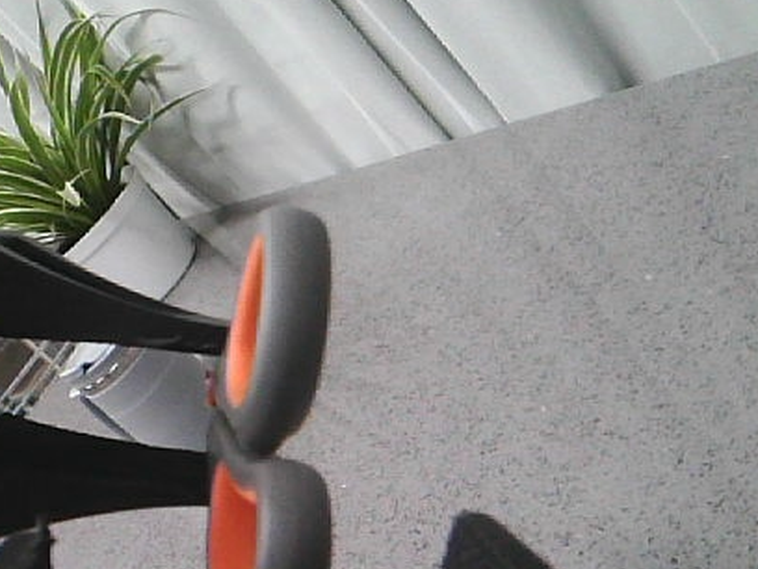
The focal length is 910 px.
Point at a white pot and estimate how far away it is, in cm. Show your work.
Location: (140, 248)
Endpoints: (102, 217), (176, 282)
Span in the image = √((176 − 102)² + (282 − 217)²) = 98 px
Real span ≈ 12.3 cm
Depth = focal length × real span ÷ span in the image = 910 × 12.3 ÷ 98 = 114.2 cm
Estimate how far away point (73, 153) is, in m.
1.112
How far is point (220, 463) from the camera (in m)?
0.188
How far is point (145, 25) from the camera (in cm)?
99.4
